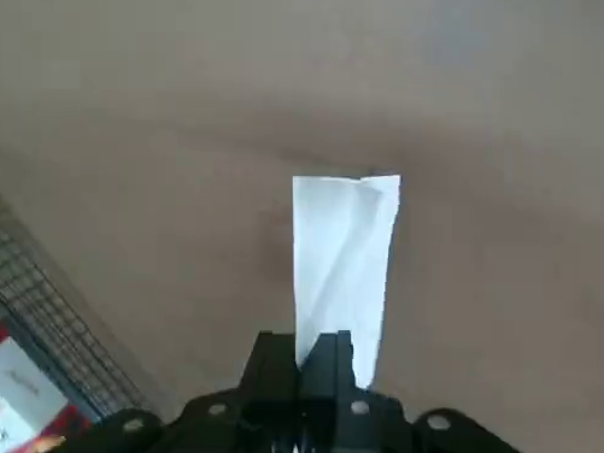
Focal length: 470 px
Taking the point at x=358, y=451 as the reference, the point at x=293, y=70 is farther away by 221 millimetres.
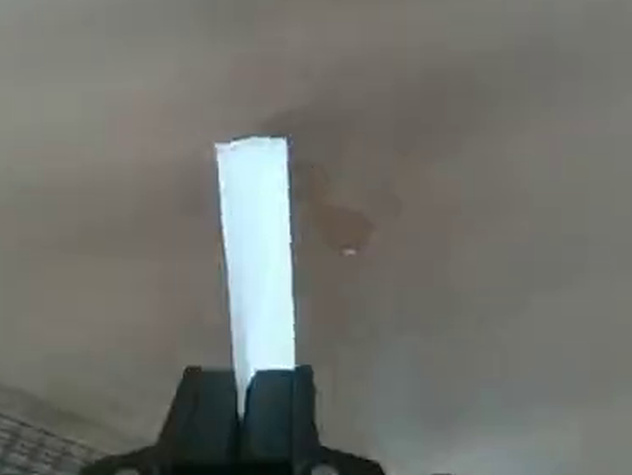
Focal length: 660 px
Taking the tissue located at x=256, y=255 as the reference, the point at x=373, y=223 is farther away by 146 millimetres.
